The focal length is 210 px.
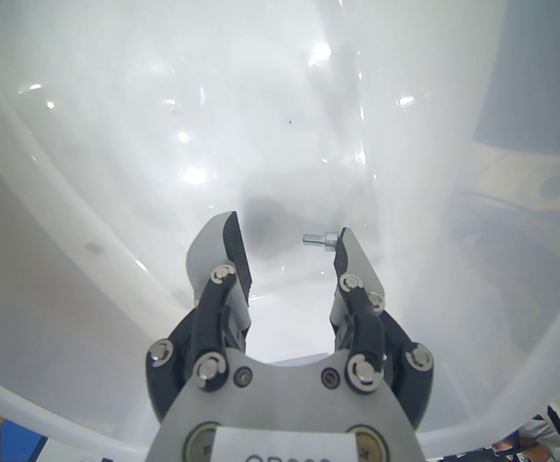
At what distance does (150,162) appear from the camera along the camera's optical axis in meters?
0.11

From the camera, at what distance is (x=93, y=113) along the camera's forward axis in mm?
95

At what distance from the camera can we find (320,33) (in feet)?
0.25

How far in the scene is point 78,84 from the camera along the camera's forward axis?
8.7 centimetres

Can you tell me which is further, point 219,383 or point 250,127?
point 250,127

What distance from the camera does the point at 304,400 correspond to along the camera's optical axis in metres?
0.06

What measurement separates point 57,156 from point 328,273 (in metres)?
0.18

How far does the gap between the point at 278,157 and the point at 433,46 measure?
0.08 m

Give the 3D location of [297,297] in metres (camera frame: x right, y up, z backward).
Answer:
(0.016, -0.050, -0.161)

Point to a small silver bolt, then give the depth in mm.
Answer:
(319,238), 129 mm

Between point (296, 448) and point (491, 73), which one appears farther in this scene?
point (491, 73)

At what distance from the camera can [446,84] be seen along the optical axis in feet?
0.27

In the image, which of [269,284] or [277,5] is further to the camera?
[269,284]

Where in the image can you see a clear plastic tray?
(131, 131)

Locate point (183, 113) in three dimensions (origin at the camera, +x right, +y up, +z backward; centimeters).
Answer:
(-4.3, 5.4, -9.5)

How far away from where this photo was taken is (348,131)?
0.10 m

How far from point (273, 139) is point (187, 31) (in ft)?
0.18

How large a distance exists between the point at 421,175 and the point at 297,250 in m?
0.08

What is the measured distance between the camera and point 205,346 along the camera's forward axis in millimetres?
67
